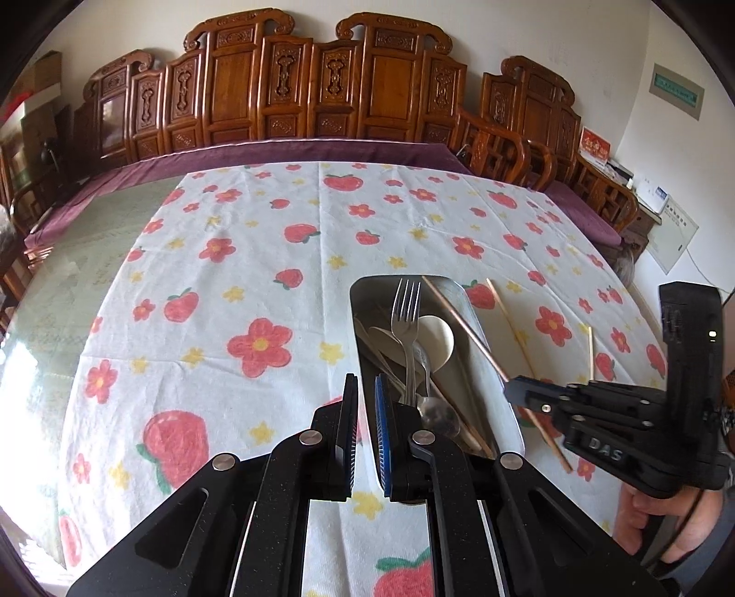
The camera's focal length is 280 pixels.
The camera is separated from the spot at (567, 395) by six inches.
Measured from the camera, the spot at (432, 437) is three inches away.
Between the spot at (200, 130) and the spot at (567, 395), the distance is fifty-eight inches.
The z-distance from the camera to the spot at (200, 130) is thirty-six inches.
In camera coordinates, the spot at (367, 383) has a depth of ten inches.
